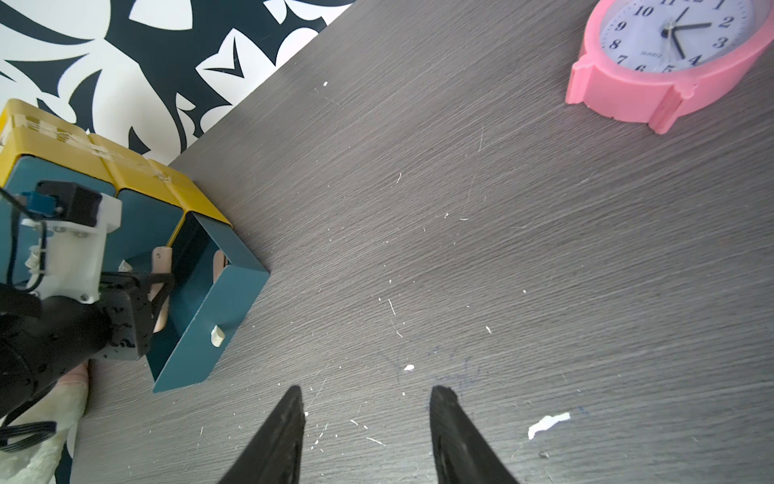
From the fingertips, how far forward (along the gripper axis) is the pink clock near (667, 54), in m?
0.161 m
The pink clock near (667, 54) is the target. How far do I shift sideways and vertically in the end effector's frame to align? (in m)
right by 0.201 m, up by 0.114 m
